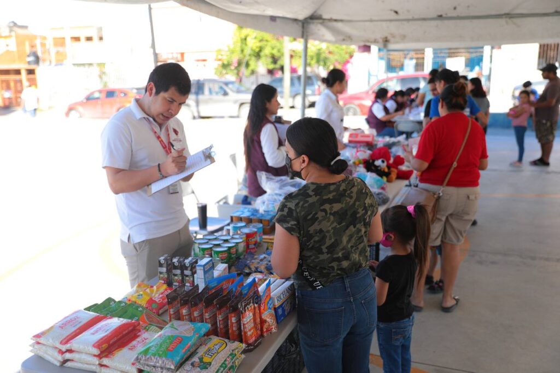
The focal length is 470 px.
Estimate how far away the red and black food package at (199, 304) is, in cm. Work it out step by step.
Opposite edges: (204, 287), (200, 322)
True size ≈ 14.3 cm
Apparent size = √((204 - 200)² + (322 - 287)²) = 35 px
Depth = focal length · true size / apparent size = 470 · 14.3 / 35 = 192.0 cm
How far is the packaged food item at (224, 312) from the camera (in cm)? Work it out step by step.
Opposite edges: (227, 292), (224, 338)
True size ≈ 18.4 cm
Apparent size = √((227 - 224)² + (338 - 292)²) = 46 px
Depth = focal length · true size / apparent size = 470 · 18.4 / 46 = 188.0 cm
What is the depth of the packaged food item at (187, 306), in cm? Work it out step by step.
Opposite edges: (195, 285), (187, 321)
True size ≈ 15.0 cm
Apparent size = √((195 - 187)² + (321 - 285)²) = 37 px
Depth = focal length · true size / apparent size = 470 · 15.0 / 37 = 190.5 cm
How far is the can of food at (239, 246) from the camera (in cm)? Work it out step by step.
Opposite edges: (239, 237), (239, 256)
True size ≈ 10.7 cm
Apparent size = 256 - 237 = 19 px
Depth = focal length · true size / apparent size = 470 · 10.7 / 19 = 264.7 cm
